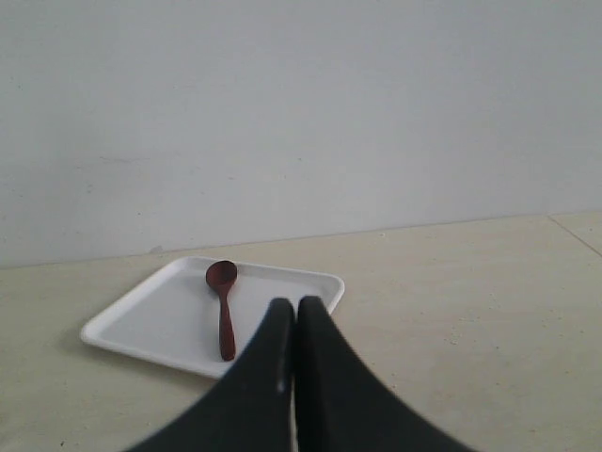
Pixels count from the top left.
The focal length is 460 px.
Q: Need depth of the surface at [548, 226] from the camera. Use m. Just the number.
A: 0.671
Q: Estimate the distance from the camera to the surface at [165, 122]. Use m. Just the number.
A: 0.639
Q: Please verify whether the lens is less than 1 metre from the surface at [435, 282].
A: yes
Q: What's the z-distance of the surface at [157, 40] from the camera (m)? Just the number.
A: 0.596
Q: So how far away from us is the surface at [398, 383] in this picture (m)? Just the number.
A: 0.414
